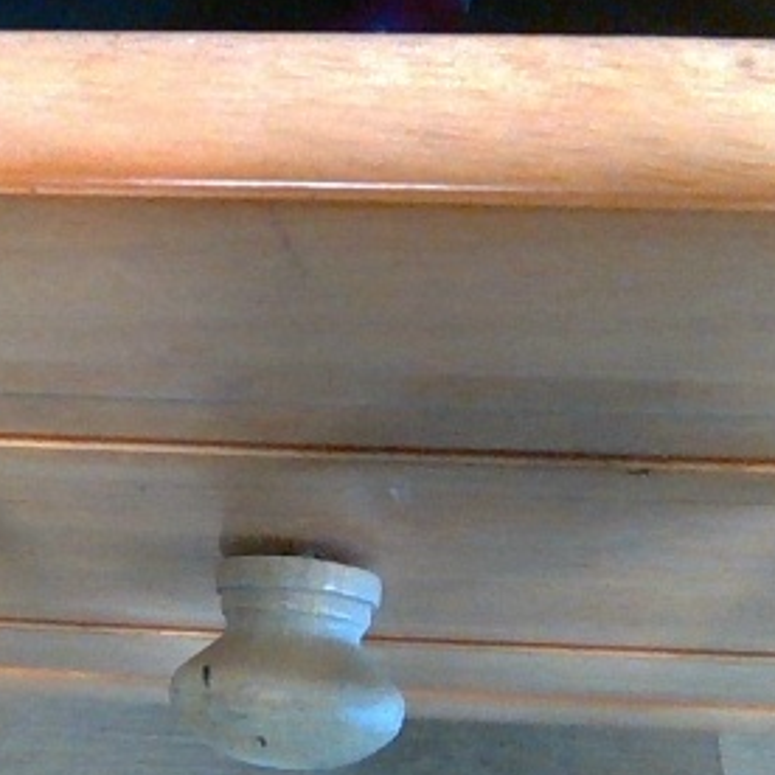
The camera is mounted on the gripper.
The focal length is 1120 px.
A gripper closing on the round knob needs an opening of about 0.021 m.
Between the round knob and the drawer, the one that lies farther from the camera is the round knob.
